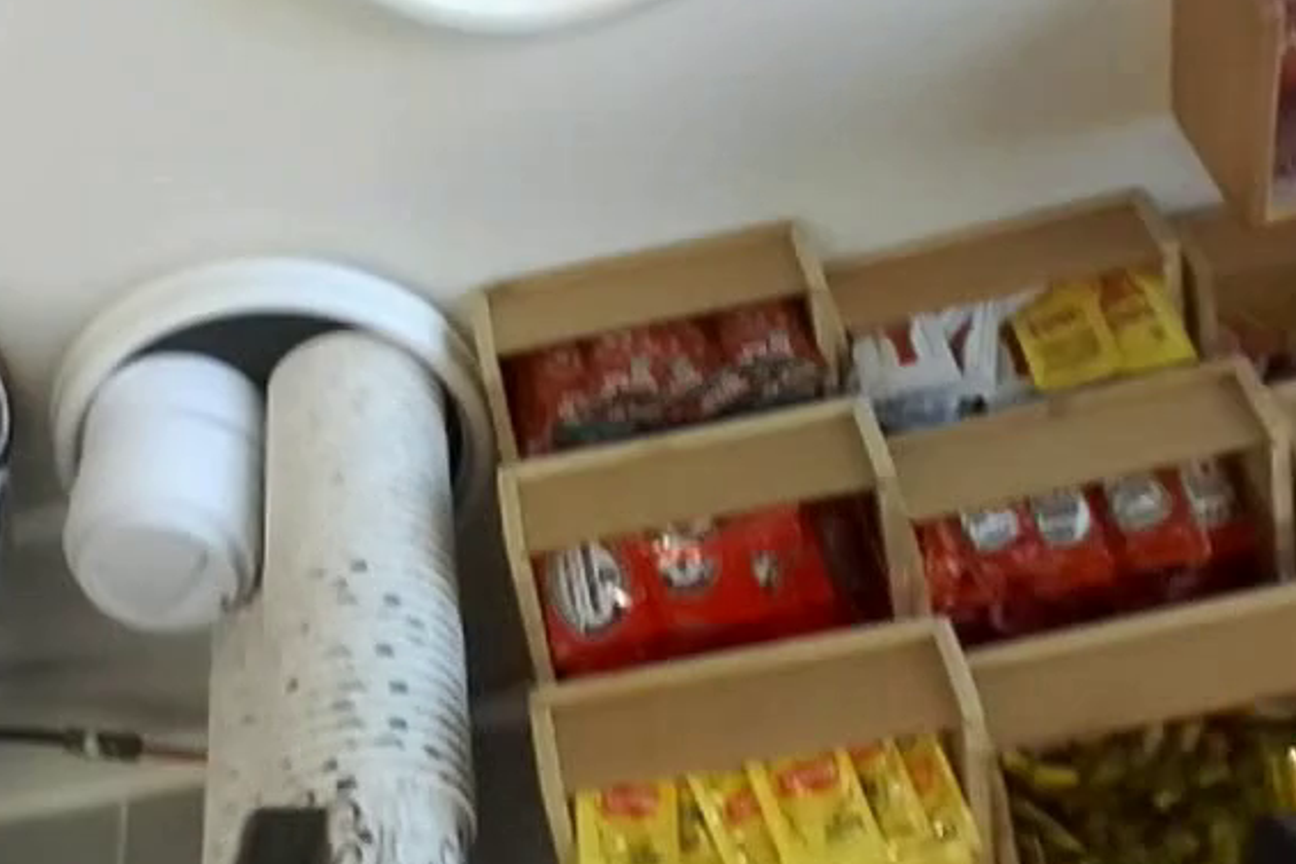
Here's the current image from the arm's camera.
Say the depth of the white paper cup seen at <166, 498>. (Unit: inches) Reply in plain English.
The white paper cup seen at <166, 498> appears at a camera distance of 29.9 in.
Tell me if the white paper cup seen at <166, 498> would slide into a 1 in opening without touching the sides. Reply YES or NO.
NO
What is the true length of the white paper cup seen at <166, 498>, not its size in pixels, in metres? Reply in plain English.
The physical length of the white paper cup seen at <166, 498> comes to roughly 0.132 m.
